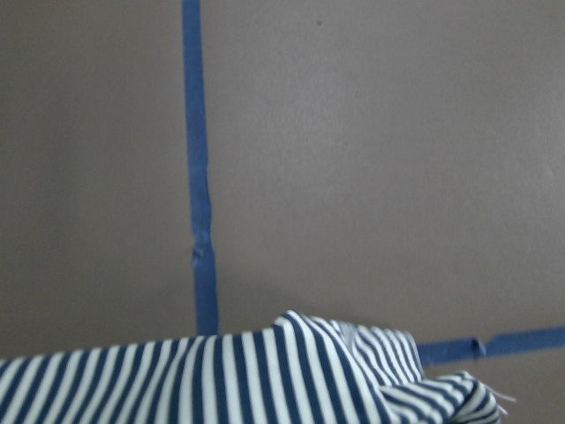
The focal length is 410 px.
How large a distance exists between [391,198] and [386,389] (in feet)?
0.306

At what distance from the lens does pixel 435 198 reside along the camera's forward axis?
22.1 cm

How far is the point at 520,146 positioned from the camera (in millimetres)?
245

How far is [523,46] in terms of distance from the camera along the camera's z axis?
0.273 m

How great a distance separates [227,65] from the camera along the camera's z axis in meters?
0.221

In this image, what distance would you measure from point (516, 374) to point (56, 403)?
8.12 inches

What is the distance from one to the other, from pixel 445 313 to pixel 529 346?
0.156 feet

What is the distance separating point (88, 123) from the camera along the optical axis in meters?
0.195

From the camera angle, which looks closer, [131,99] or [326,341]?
[326,341]

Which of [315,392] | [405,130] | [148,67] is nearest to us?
[315,392]

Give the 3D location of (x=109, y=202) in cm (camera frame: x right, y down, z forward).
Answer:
(-7.9, -0.4, 18.5)

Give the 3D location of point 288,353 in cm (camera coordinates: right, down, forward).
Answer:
(0.2, 5.9, 16.7)

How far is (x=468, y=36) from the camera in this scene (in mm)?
265

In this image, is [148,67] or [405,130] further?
[405,130]

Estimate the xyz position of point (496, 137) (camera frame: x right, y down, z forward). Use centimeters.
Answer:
(12.7, -4.4, 24.3)

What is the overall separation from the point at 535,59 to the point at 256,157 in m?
0.206

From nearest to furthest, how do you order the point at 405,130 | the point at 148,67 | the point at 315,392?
1. the point at 315,392
2. the point at 148,67
3. the point at 405,130

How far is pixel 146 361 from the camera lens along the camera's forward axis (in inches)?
6.70

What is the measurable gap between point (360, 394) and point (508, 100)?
0.666 ft

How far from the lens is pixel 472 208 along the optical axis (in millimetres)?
224

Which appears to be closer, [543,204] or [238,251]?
[238,251]

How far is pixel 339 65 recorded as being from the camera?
0.236 meters

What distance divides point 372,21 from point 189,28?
11.2 centimetres
